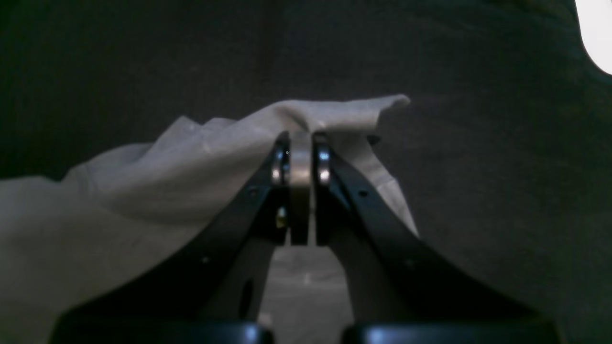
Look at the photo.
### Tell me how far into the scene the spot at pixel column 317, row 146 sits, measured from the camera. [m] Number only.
0.100

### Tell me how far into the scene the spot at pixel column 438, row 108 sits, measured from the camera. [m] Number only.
0.207

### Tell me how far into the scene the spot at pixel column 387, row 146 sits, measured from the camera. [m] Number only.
0.206

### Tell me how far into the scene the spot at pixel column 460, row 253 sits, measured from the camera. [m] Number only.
0.202

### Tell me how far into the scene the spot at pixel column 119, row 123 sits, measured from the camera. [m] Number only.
0.207

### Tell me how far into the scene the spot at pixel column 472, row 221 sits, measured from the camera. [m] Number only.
0.203

